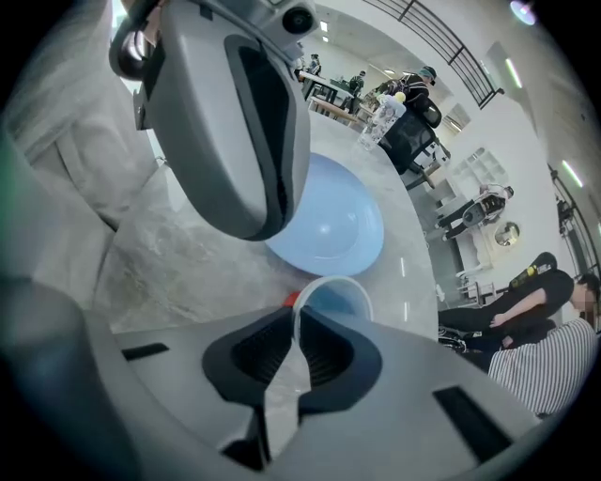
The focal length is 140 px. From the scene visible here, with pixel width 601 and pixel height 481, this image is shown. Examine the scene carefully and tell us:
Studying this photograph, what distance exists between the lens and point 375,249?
218 mm

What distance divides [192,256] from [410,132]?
1659 millimetres

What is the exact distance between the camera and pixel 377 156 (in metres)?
0.494

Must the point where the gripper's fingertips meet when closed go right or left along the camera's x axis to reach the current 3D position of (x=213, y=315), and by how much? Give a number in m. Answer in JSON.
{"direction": "left", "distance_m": 0.093}

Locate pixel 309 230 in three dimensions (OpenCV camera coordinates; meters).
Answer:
(0.018, -0.009, 0.227)

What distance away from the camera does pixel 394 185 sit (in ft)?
1.395

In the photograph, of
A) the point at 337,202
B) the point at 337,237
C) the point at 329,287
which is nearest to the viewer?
the point at 329,287

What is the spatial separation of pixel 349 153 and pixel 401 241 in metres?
0.316

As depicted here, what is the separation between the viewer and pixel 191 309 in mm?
133

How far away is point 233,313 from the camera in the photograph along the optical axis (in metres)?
0.148

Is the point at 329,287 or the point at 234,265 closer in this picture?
the point at 329,287

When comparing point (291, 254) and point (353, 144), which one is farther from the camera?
point (353, 144)

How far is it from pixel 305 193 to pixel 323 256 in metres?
0.122

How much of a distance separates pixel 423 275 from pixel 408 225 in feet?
0.474

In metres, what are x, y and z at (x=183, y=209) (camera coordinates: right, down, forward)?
(-0.174, -0.041, 0.177)

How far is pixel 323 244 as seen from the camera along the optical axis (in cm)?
22.3

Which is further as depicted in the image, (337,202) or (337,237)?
(337,202)

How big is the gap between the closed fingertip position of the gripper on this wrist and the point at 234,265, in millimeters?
102

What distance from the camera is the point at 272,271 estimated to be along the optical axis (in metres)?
0.185

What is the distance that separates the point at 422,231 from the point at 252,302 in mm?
507

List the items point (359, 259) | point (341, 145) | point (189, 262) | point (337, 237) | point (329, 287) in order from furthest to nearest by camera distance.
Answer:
1. point (341, 145)
2. point (337, 237)
3. point (359, 259)
4. point (189, 262)
5. point (329, 287)

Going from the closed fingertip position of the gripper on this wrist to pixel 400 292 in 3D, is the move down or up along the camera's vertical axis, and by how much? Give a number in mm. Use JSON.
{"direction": "down", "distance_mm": 62}

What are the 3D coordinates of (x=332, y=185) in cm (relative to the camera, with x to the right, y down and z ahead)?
(7.2, -10.7, 28.3)

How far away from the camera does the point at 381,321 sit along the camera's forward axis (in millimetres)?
203

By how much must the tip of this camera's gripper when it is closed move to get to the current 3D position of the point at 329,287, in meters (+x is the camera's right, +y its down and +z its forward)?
(0.033, -0.009, 0.010)

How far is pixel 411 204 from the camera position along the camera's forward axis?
1.367 ft

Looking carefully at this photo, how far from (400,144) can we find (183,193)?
62.37 inches
